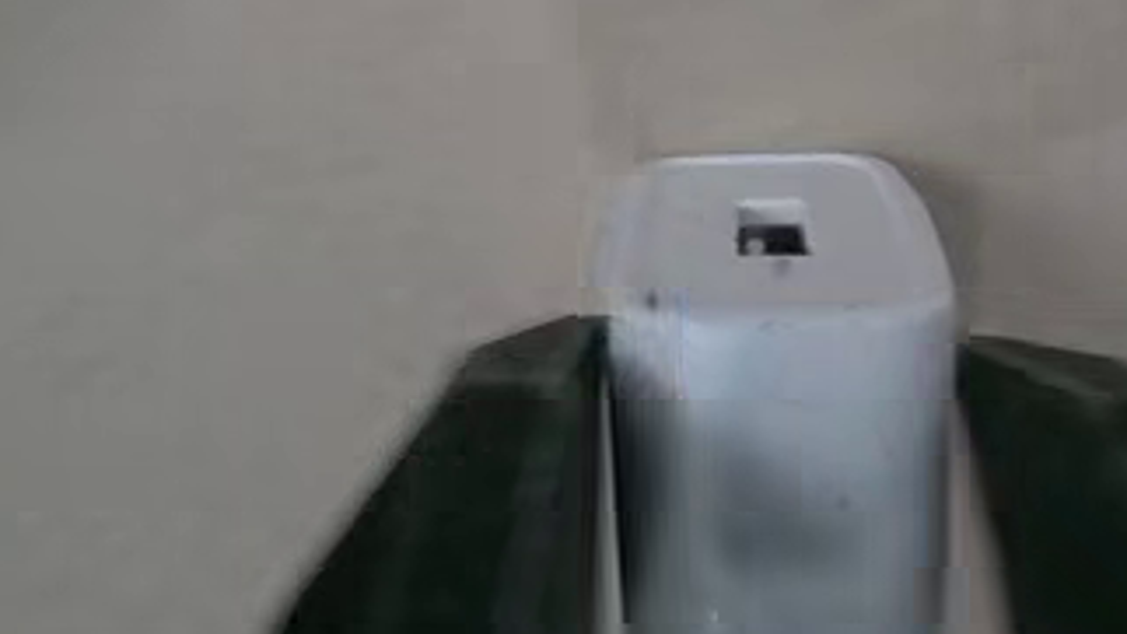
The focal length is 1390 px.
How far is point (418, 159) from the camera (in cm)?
12.0
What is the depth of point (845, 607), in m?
0.09
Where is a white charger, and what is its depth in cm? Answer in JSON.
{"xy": [771, 443], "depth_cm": 8.8}
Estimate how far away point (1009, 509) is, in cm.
8.9
